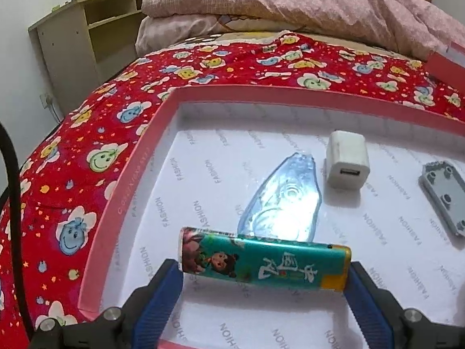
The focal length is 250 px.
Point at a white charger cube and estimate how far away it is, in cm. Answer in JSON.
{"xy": [346, 159], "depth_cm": 14.1}
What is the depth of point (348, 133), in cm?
15.3
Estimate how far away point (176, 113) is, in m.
0.185
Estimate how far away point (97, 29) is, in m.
0.857
